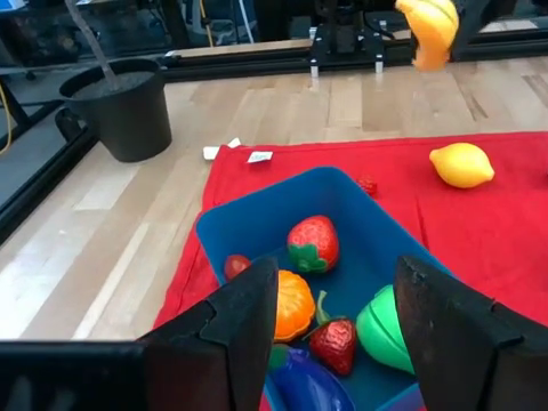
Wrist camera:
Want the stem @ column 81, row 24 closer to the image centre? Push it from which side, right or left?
Left.
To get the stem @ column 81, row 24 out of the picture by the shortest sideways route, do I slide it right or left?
Left.
